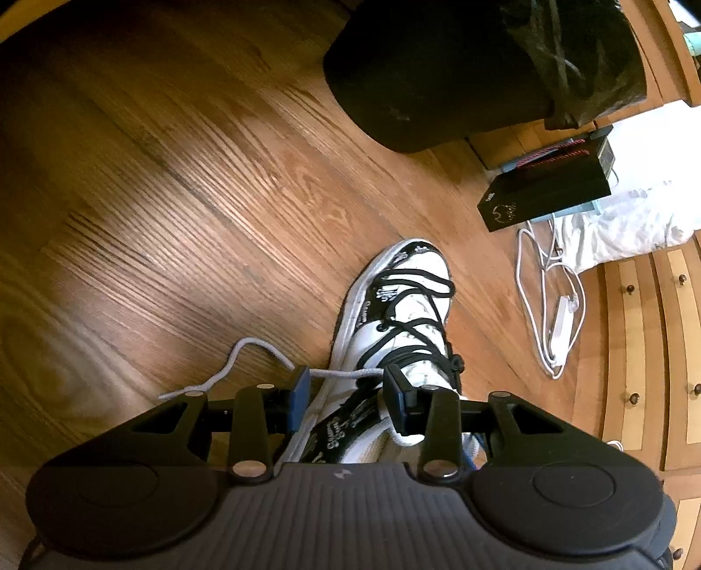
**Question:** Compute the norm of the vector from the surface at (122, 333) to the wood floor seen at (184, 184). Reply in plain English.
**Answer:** The surface at (122, 333) and the wood floor seen at (184, 184) sit about 11.4 centimetres from each other.

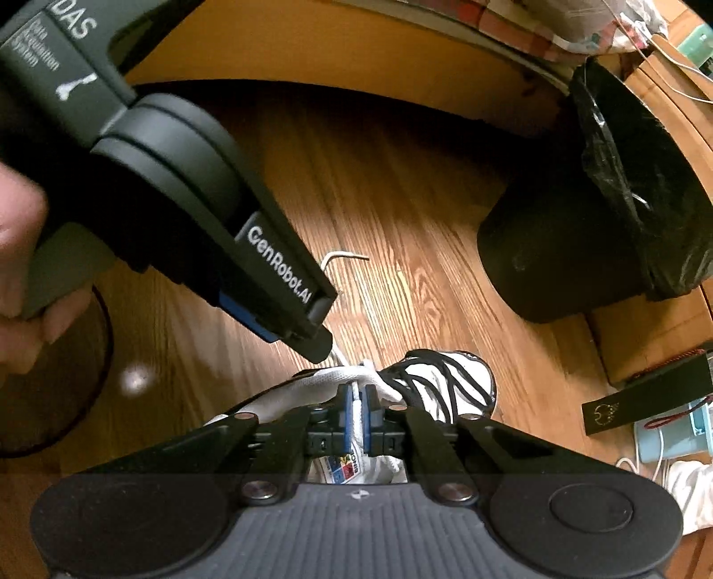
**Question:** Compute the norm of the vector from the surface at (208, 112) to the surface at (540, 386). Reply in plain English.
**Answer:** The surface at (208, 112) and the surface at (540, 386) sit about 59.3 centimetres from each other.

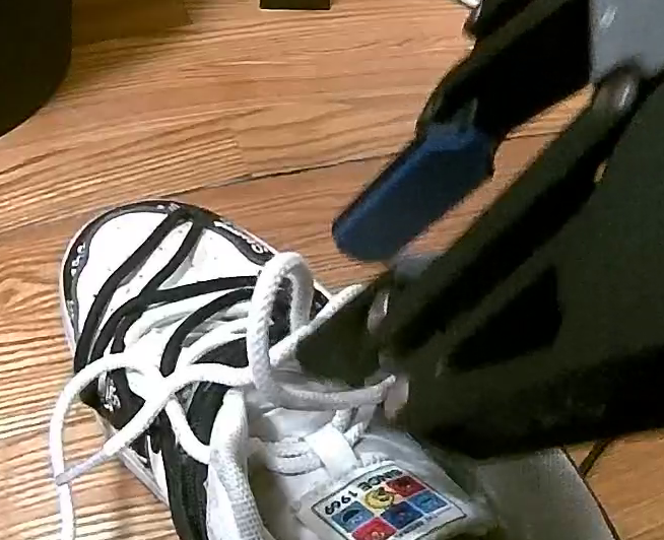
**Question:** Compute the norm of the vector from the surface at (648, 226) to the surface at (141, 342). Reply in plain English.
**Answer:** The surface at (648, 226) and the surface at (141, 342) sit about 18.8 centimetres from each other.

